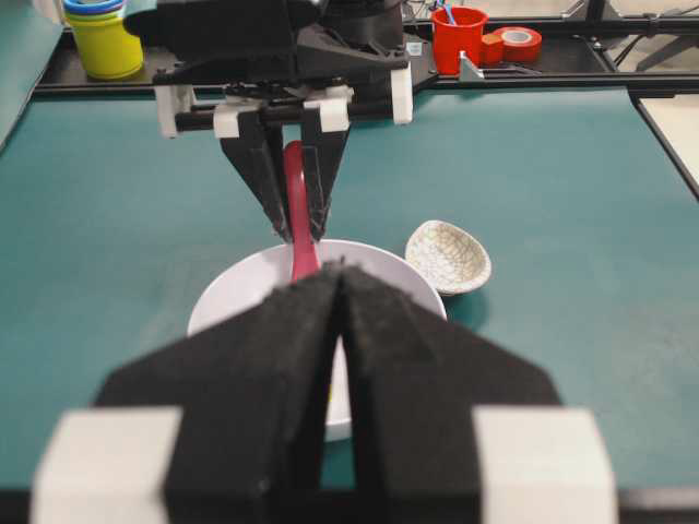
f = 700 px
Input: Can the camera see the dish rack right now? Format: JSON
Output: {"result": false}
Input: Ranking point column 458, row 120 and the teal worktop located at column 579, row 218 by distance from the camera, which comes out farther? Format: JSON
Output: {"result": "point column 458, row 120"}
